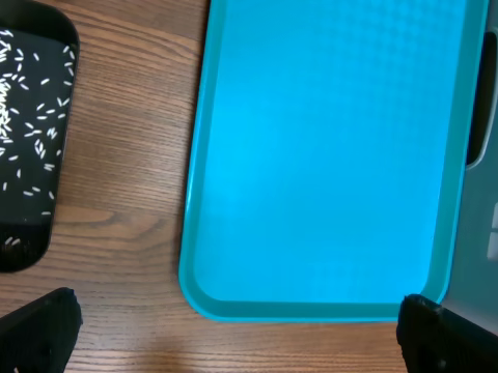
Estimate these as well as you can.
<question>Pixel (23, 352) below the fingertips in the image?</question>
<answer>Yes.</answer>
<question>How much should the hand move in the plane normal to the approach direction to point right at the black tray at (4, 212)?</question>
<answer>182mm left; 60mm down.</answer>
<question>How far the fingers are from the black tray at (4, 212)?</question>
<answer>245mm.</answer>
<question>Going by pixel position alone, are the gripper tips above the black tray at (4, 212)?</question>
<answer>No.</answer>
